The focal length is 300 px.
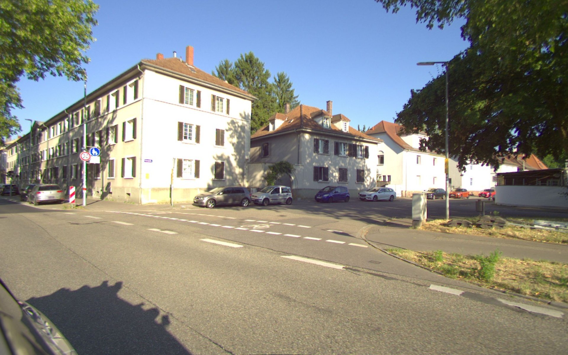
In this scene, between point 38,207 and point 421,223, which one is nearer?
point 421,223

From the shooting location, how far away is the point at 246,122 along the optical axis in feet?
92.9

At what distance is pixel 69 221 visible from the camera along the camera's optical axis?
1152 cm

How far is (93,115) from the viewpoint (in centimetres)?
2861

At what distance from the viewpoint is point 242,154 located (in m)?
27.9

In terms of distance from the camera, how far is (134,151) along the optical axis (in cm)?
2196

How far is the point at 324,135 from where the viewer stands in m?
31.9

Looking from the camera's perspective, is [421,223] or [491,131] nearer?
[421,223]

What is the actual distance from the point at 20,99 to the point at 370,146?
46767 millimetres

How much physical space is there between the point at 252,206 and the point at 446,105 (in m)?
13.4

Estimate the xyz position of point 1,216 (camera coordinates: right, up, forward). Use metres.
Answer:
(-12.32, -1.71, 13.07)

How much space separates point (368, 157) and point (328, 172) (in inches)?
289

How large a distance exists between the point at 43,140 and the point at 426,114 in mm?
52425

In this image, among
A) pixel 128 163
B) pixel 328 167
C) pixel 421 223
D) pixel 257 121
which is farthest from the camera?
pixel 257 121

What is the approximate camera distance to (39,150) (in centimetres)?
4701

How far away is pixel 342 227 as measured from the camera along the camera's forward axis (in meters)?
11.1

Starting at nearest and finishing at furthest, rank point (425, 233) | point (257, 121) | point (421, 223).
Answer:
point (425, 233) < point (421, 223) < point (257, 121)

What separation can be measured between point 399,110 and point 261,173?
15.3m

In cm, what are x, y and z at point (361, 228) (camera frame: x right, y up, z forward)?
(309, -190, 1106)

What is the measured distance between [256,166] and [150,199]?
32.1 ft

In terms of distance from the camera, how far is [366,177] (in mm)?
36159

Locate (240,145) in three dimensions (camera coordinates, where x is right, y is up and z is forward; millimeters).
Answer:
(-3653, 2883, 27773)

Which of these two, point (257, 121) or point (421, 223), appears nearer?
point (421, 223)
